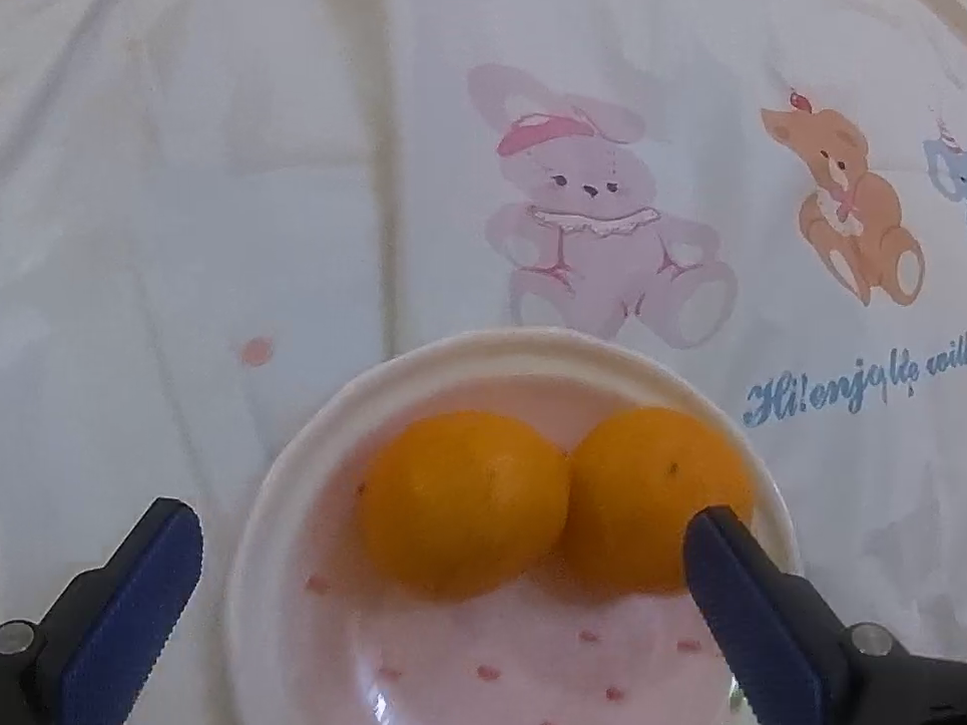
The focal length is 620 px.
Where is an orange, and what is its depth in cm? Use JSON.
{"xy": [462, 501], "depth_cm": 16.0}
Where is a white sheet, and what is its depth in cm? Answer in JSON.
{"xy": [238, 22], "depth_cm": 27.2}
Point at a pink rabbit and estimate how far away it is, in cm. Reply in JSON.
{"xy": [589, 248], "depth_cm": 25.5}
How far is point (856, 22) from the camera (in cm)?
37.6
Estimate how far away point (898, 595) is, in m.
0.20
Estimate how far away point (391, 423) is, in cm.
19.9
